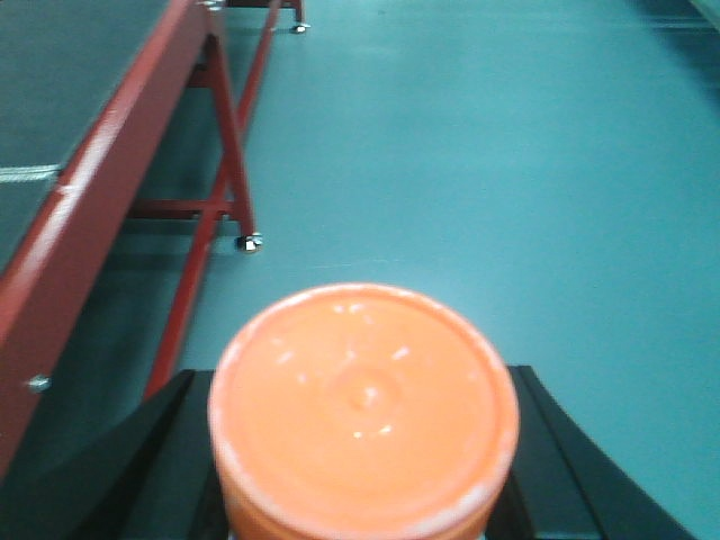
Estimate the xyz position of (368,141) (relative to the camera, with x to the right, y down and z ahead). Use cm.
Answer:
(8.8, -36.6, 195.3)

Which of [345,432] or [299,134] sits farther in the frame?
[299,134]

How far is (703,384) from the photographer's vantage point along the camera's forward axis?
4.135ft

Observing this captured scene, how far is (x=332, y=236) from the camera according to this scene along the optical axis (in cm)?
166.4

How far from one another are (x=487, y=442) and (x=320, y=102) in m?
2.169

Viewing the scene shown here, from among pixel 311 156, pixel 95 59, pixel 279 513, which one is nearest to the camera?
pixel 279 513

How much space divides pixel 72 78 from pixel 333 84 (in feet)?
5.229

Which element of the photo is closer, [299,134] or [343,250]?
[343,250]

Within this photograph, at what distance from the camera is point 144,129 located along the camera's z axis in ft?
2.684

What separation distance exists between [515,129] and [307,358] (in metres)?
2.010

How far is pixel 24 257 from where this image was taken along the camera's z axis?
0.552 m

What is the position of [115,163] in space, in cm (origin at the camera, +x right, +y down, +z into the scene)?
(-29.8, -10.6, 73.1)

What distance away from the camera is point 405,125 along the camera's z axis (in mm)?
2010

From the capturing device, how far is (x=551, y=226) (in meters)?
1.591

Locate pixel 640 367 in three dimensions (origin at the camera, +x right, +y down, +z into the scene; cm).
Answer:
(72.8, 30.0, 136.3)

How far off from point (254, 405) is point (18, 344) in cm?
51.1

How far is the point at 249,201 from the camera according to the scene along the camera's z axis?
1.579 meters

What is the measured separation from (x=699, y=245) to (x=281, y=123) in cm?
140.5

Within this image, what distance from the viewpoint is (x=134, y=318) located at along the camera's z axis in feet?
4.795

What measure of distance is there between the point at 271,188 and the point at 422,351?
177.4cm

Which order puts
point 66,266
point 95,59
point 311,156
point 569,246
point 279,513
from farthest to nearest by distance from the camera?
1. point 311,156
2. point 569,246
3. point 95,59
4. point 66,266
5. point 279,513

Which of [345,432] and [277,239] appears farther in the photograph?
[277,239]

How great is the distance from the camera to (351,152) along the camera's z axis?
1912 mm
